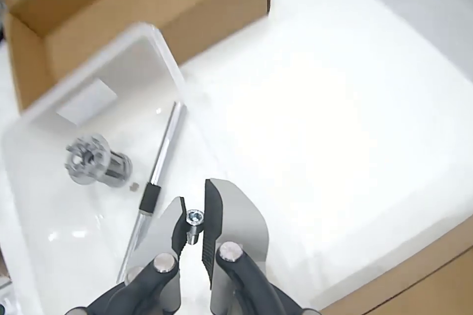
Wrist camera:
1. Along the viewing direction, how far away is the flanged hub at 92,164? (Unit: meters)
0.261 meters
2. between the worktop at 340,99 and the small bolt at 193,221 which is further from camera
the worktop
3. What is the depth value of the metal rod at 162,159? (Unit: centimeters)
28.0 centimeters
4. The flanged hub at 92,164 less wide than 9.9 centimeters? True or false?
true
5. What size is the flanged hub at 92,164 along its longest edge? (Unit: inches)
2.8 inches
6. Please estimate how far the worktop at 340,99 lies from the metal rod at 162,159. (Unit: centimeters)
20.4 centimeters
